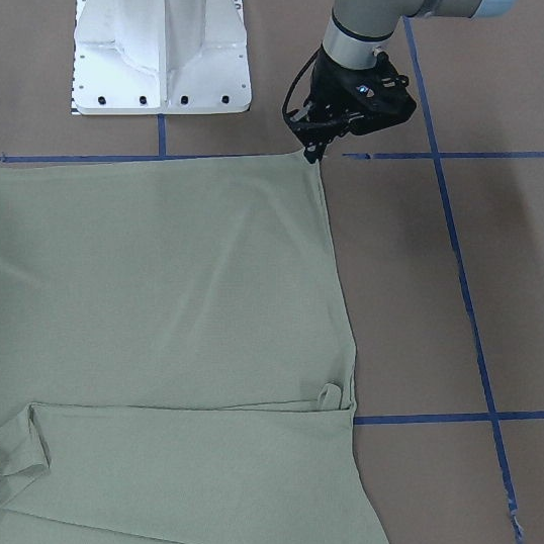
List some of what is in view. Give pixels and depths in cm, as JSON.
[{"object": "olive green long-sleeve shirt", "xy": [144, 397], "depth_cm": 84.2}]
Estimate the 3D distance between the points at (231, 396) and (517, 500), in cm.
35.4
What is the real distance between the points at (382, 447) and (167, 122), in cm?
55.5
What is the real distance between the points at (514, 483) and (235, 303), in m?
0.399
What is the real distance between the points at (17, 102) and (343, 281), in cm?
54.3
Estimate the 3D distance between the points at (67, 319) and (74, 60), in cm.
43.8
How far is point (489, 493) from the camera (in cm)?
81.7
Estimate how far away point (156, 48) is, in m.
0.984
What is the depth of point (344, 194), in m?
0.986
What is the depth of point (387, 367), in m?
0.879
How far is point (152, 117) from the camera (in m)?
1.028
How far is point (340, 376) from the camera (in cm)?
86.8
